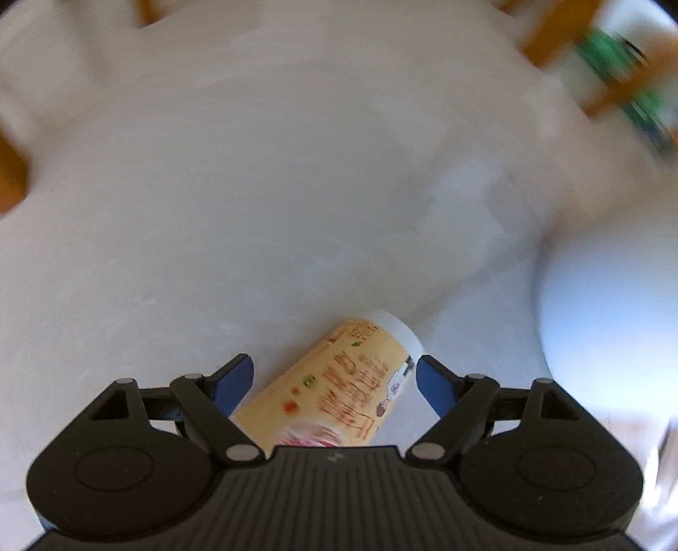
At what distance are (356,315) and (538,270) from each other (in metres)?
0.203

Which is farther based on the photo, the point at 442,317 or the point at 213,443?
the point at 442,317

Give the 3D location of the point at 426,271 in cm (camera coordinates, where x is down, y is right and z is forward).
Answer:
(-1.1, 6.8, 24.8)

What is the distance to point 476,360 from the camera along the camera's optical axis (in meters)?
0.243

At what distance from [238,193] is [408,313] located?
16.0 cm

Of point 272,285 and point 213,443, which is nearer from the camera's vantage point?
point 213,443

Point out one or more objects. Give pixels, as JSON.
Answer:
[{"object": "paper cup", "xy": [339, 381]}]

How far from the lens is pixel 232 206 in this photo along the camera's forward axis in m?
0.223

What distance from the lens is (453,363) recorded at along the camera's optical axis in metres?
0.236

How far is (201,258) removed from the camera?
0.697 ft

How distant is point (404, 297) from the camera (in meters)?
0.240

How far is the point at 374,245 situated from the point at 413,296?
51 mm

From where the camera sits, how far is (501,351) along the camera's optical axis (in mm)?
251

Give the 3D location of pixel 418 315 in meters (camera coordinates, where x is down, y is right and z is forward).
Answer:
(0.024, 0.060, 0.240)

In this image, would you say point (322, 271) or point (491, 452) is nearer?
point (491, 452)

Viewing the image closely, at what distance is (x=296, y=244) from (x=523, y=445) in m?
0.200

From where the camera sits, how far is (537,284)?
27.3cm

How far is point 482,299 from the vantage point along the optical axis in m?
0.256
